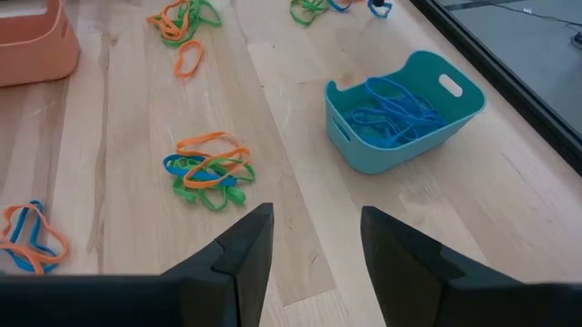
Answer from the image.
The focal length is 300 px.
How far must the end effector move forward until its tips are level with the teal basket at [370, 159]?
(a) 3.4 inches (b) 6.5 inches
(b) 6.5 inches
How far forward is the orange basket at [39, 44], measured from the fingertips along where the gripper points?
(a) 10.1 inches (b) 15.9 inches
(a) 10.1 inches
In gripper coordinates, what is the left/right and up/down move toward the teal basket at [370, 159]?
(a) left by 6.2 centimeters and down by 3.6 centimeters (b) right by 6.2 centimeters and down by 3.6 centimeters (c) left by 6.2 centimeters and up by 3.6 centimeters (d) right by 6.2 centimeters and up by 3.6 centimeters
(b) right by 6.2 centimeters and down by 3.6 centimeters
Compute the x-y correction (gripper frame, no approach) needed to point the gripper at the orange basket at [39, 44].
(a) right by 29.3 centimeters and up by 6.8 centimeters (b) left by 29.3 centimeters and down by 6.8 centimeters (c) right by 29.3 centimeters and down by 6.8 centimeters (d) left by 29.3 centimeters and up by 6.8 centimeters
(d) left by 29.3 centimeters and up by 6.8 centimeters
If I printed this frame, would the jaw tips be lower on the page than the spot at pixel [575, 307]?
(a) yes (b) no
(b) no
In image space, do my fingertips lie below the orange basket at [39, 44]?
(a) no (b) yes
(b) yes
